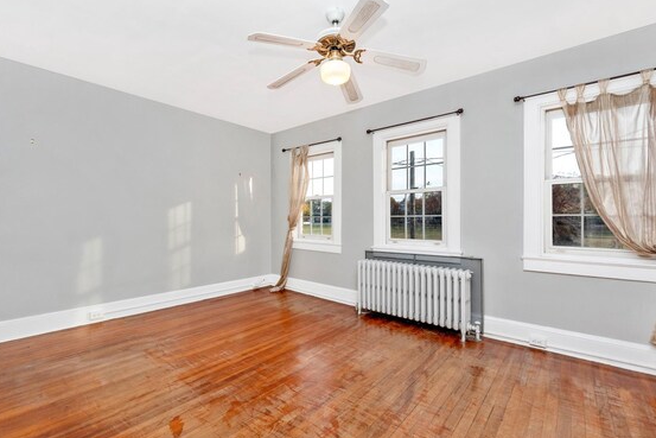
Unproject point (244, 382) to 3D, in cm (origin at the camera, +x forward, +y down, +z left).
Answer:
(234, 124, 64)

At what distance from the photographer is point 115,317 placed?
3.67 metres

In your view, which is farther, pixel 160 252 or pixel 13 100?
pixel 160 252

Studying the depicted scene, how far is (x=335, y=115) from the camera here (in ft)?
15.4

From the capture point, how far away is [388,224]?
14.0 feet

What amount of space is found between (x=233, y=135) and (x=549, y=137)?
13.7 ft

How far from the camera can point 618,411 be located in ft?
6.92

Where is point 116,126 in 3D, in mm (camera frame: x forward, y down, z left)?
(3718, -1127, 2581)

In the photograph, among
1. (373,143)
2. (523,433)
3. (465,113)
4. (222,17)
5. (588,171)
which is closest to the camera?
(523,433)

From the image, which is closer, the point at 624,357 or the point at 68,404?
the point at 68,404

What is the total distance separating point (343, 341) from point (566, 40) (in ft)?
11.2

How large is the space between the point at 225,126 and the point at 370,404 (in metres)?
4.35

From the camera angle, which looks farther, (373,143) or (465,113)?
(373,143)

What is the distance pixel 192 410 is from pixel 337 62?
2.53 metres

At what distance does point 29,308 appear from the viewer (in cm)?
307

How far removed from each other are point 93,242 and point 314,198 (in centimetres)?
305

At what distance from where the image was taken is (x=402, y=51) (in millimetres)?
2955

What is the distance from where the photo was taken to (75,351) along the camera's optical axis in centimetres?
276

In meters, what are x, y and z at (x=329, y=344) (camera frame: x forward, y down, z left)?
(3.07, 1.23, 0.00)

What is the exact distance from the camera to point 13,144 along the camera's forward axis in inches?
118

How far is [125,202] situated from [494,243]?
169 inches

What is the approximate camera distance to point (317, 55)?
2.79 metres

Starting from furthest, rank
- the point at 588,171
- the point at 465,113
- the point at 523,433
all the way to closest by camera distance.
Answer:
1. the point at 465,113
2. the point at 588,171
3. the point at 523,433
